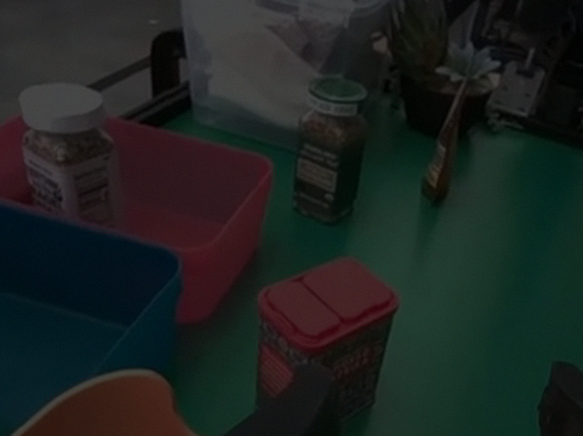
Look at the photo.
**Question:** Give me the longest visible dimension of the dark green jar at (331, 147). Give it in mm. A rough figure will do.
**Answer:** 119

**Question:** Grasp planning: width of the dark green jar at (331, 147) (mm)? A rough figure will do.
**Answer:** 53

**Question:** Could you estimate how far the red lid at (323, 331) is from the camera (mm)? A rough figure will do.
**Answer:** 298

